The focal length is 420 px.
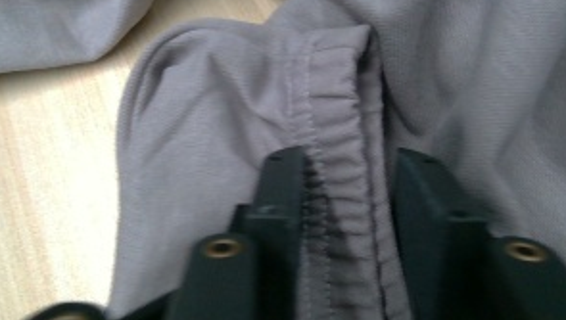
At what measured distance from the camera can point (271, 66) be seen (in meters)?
0.115

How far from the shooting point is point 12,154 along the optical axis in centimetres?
13.5

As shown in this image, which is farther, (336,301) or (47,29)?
(47,29)

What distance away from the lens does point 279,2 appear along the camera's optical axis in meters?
0.131

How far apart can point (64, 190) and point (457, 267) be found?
0.365ft

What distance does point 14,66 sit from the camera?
139mm

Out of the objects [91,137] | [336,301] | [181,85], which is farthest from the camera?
[91,137]

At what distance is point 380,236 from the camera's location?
3.59 inches

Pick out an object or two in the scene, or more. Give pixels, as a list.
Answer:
- grey shorts (513, 114)

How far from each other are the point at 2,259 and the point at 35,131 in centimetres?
4.0

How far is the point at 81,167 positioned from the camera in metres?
0.130

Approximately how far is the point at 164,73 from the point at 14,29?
0.195ft

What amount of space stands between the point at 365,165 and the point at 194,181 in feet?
0.131

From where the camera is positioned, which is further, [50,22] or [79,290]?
[50,22]

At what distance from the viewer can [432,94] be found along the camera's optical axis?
4.13 inches

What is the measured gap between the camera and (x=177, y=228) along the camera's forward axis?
9.5cm

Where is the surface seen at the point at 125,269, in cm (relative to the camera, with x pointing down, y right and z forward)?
(2.4, -3.5, 9.5)

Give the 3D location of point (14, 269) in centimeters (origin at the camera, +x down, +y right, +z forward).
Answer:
(3.1, -7.5, 12.1)
